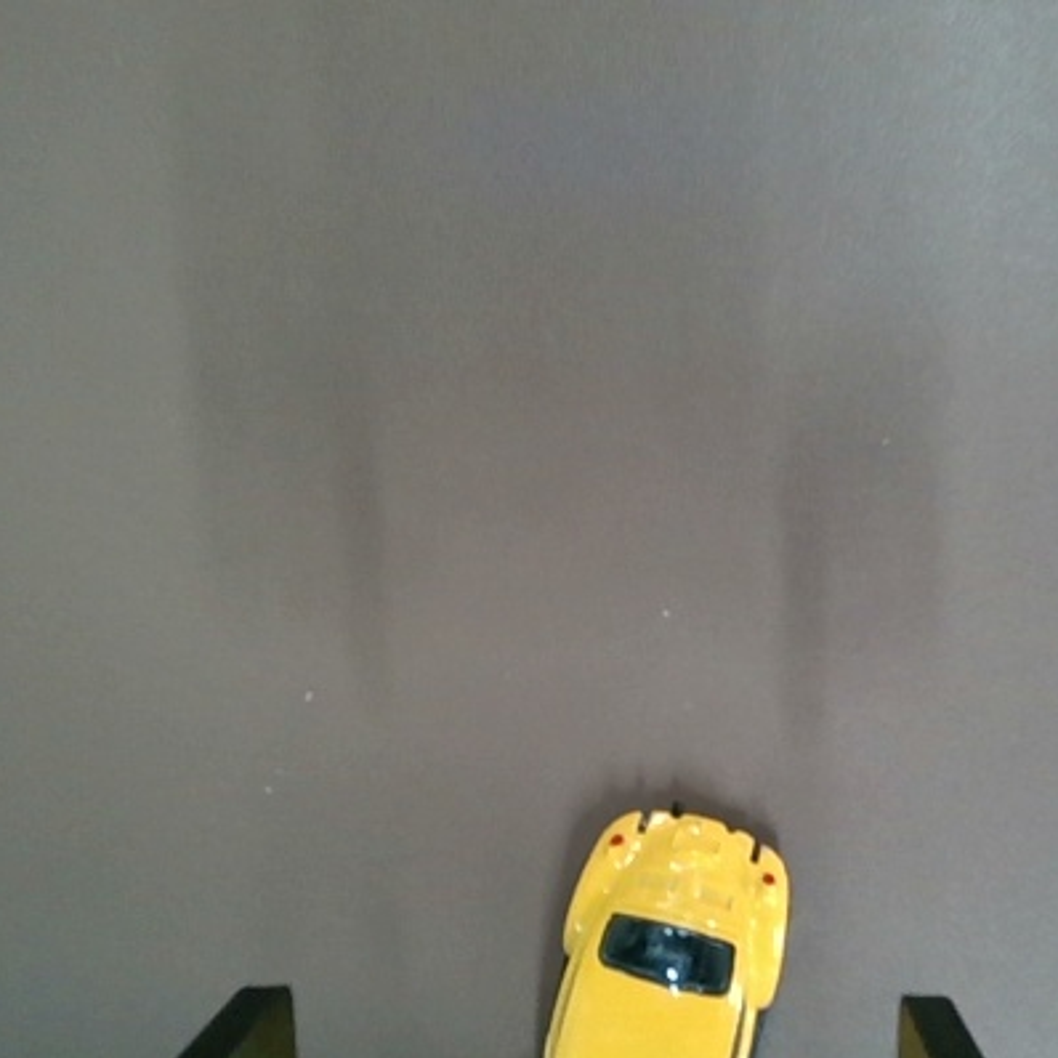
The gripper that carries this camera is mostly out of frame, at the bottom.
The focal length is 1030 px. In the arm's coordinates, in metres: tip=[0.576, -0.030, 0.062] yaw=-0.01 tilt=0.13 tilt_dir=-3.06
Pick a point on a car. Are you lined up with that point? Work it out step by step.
Car: at (647, 1046)
Going straight down, the gripper lands at: (643, 915)
Offset right in the picture ≈ 0.001 m
Offset up in the picture ≈ -0.025 m
Picture right, in the arm's axes = (cos(yaw), sin(yaw)) = (cos(-0.01), sin(-0.01)) = (1.000, -0.010)
Picture up, in the arm's axes = (-sin(yaw), cos(yaw)) = (0.010, 1.000)
Move = offset right × picture right + offset up × picture up = 0.001 × (1.000, -0.010) + (-0.025) × (0.010, 1.000) = (0.001, -0.025) m
Target = tip + move = (0.576, -0.030) + (0.001, -0.025) = (0.577, -0.055) m
Length of the move = √(0.001² + (-0.025)²) = 0.025 m
Lined up (within 0.02 m)? 0.025 ≥ 0.02, so no
